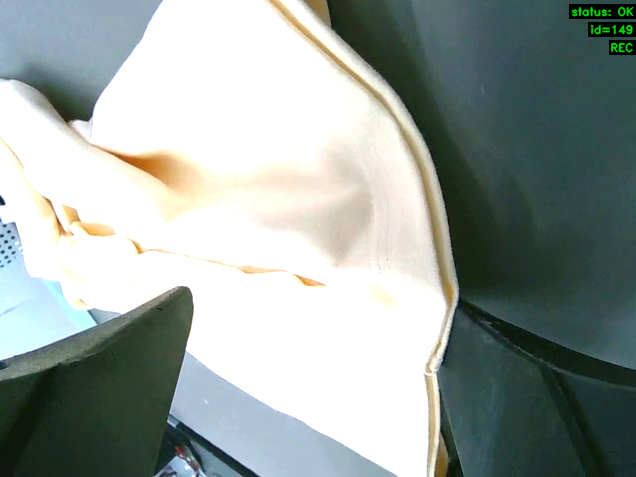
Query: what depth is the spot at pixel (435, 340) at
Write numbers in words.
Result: Thirteen centimetres.
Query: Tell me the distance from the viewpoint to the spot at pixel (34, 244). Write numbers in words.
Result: Fifty-five centimetres.
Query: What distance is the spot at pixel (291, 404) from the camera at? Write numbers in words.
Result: Twenty-seven centimetres.
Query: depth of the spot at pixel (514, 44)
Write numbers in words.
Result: Ten centimetres.
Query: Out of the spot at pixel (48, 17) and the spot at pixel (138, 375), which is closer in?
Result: The spot at pixel (138, 375).
